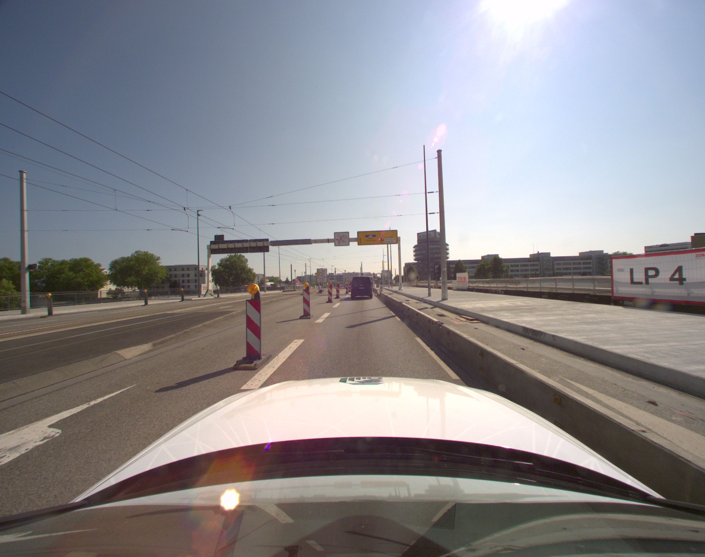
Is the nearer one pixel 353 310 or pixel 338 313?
pixel 338 313

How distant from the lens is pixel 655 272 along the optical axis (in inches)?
371

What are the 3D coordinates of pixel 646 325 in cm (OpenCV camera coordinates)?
(703, 117, 640)

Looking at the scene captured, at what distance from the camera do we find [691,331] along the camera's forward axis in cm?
566

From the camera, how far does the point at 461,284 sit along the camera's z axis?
28.4 metres

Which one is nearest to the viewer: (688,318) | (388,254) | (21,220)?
(688,318)

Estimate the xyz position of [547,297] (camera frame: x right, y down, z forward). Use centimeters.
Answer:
(1104, 115, 1531)

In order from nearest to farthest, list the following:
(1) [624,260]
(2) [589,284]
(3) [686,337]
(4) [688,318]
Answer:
(3) [686,337] < (4) [688,318] < (1) [624,260] < (2) [589,284]

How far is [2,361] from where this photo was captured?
484 cm

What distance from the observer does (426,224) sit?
21.2 meters

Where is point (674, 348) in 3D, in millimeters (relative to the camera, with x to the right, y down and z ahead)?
(5581, 1240, 4643)

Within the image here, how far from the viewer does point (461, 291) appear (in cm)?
2439

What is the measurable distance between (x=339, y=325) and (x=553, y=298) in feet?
42.6

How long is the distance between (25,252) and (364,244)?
3127 cm

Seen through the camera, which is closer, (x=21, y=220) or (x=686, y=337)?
(x=686, y=337)

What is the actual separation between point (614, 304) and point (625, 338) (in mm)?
6639

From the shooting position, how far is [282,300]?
22.2 meters

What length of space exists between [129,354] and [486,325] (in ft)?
31.8

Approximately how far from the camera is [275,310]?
1428 centimetres

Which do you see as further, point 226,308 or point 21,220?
point 21,220

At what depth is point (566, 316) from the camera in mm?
8274

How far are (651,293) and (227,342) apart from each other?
14.4 m

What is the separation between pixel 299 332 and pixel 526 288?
15913 mm
